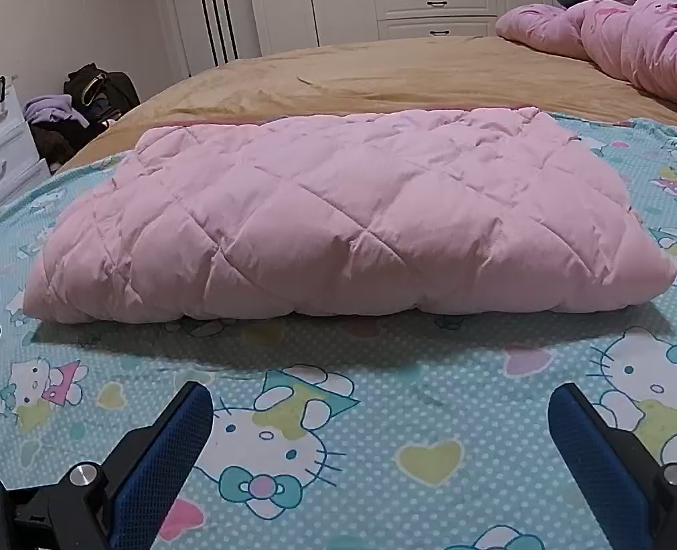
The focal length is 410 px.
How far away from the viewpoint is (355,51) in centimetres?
139.7

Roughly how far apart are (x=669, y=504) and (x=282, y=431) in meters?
0.22

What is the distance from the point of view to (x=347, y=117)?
0.43 m

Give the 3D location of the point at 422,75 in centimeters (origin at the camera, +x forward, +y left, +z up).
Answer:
(92.7, -20.0, 49.9)

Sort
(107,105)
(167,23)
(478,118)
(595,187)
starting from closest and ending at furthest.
1. (595,187)
2. (478,118)
3. (107,105)
4. (167,23)

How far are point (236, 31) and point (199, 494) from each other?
337.4cm

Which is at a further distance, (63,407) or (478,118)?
(478,118)

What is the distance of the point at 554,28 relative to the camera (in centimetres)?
108.7

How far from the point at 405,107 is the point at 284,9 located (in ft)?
7.13

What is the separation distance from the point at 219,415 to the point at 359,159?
211 millimetres

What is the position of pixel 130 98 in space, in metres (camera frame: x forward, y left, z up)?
(2.002, 1.230, 1.007)

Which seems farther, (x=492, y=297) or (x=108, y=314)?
(x=108, y=314)

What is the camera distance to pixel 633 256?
22.1 cm

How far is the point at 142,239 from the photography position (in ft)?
0.98

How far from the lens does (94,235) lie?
0.33 meters

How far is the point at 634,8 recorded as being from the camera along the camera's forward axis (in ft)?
2.13

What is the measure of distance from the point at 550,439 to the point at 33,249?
2.257 feet

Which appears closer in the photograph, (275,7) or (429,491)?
(429,491)

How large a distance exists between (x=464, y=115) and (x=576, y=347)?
304mm

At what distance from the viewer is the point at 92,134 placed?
62.84 inches

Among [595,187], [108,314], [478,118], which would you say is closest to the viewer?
[595,187]

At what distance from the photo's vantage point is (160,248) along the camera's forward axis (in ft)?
0.94

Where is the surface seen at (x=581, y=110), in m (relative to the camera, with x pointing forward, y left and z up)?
(0.625, -0.446, 0.311)
